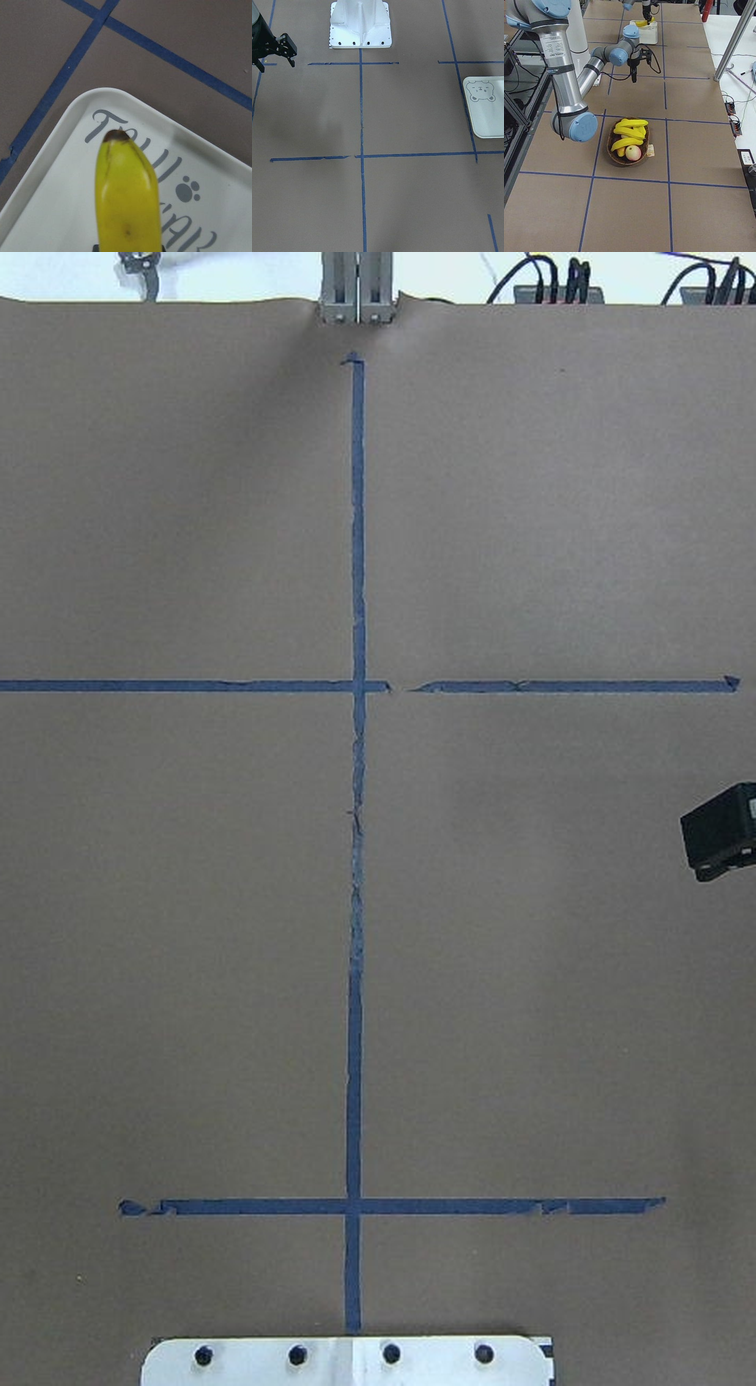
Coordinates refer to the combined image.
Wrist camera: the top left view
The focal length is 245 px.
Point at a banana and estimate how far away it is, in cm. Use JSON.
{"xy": [127, 200], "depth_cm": 13.2}
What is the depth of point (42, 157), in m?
0.179
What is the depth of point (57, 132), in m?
0.181
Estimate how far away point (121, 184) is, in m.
0.134
